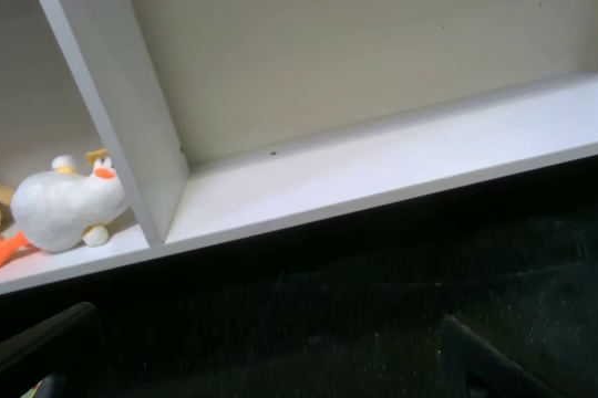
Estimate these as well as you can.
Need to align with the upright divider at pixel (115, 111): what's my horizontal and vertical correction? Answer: 0.13 m to the left, then 0.00 m up
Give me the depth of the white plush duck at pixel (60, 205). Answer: 0.32 m
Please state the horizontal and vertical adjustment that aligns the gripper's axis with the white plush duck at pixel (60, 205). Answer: 0.19 m to the left, then 0.08 m down
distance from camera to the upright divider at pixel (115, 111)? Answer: 0.28 m
